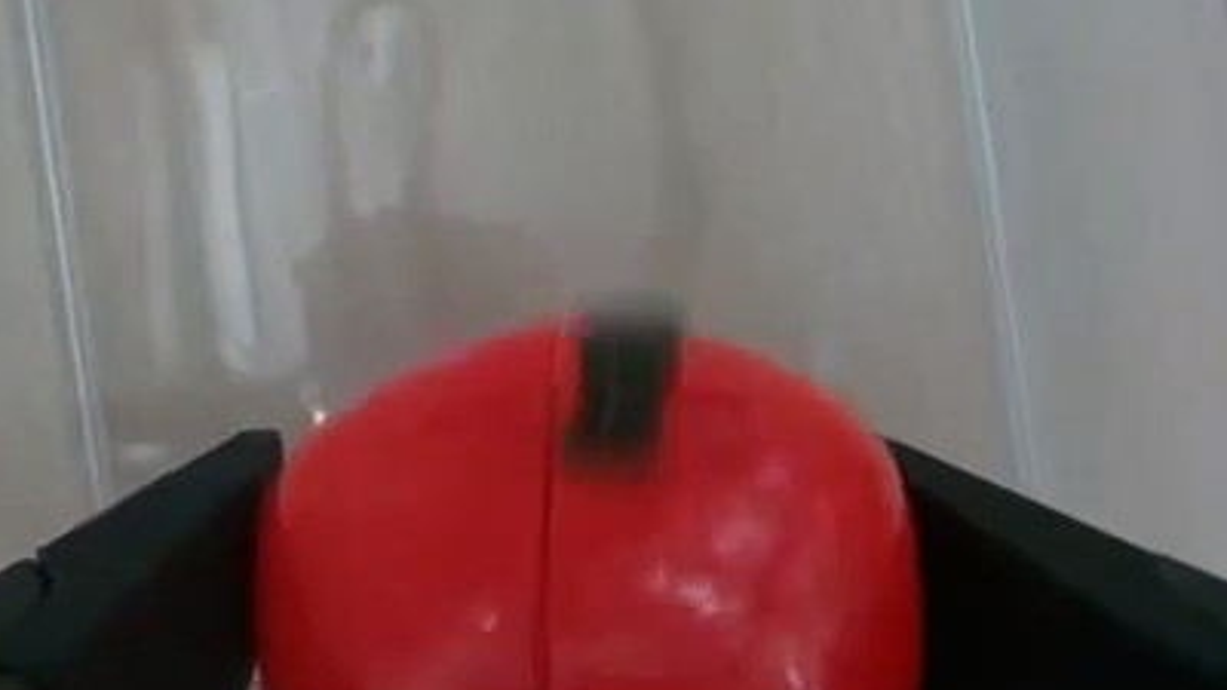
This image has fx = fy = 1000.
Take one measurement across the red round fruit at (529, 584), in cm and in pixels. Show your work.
Actual span: about 5.3 cm
Opposite edges: (259, 584), (918, 584)
Apparent span = 918 - 259 = 659 px
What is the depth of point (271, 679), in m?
0.080
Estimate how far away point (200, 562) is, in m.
0.082
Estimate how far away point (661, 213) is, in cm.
12.6
